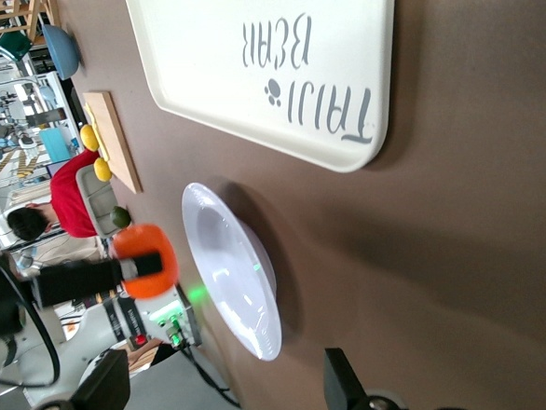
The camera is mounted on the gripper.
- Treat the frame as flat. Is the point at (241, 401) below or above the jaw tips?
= below
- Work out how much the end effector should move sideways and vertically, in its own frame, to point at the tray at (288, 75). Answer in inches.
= 1.5 right, 5.9 up
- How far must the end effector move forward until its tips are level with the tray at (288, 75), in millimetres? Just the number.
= 93
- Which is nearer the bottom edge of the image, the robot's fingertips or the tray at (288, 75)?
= the robot's fingertips
